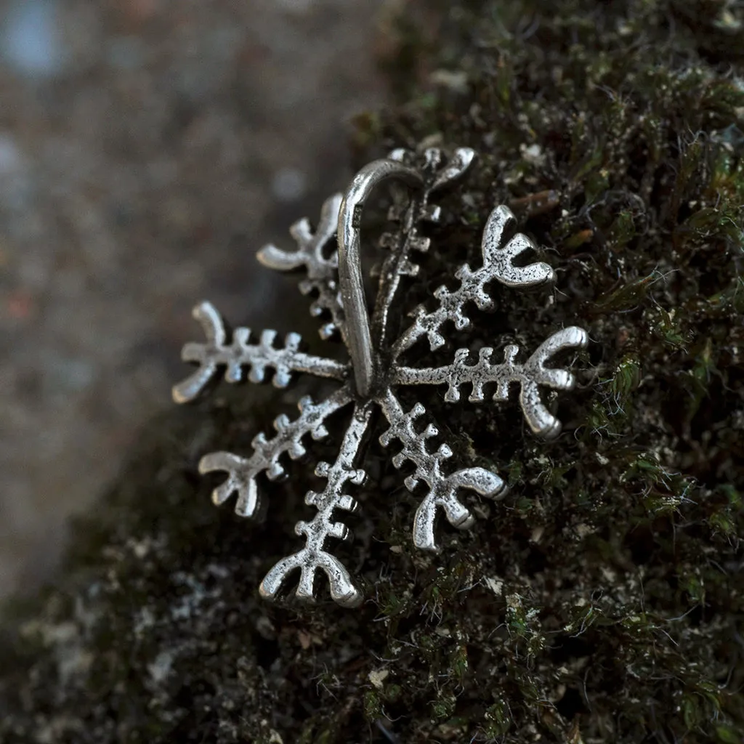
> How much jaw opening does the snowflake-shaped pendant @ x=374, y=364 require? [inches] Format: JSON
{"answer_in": 1.3}
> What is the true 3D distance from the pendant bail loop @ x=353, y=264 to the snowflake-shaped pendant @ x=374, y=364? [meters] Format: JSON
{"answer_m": 0.007}
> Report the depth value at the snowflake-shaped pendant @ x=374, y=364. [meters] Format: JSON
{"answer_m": 0.081}
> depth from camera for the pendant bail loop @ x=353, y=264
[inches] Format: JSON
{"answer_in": 3.1}
